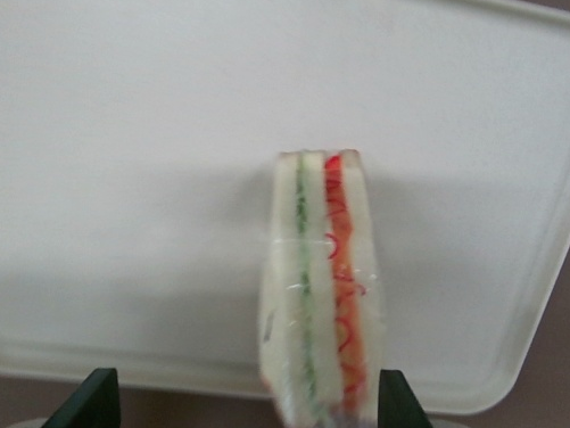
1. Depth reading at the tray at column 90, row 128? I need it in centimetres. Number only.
24.7
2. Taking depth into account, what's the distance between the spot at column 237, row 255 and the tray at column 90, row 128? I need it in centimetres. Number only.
11.1
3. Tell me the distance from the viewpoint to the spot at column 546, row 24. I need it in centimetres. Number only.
25.1
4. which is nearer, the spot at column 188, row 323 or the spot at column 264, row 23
spot at column 264, row 23
